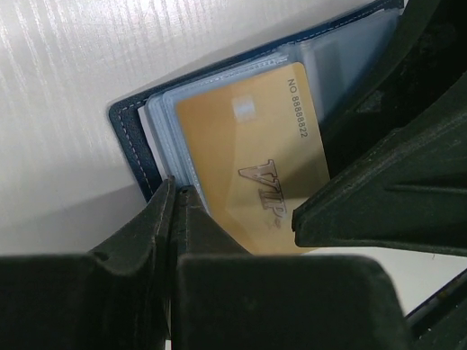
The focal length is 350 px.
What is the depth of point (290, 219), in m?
0.153
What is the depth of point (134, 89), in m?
0.141
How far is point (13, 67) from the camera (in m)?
0.121
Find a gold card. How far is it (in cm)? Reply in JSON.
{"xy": [251, 131], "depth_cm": 14.3}
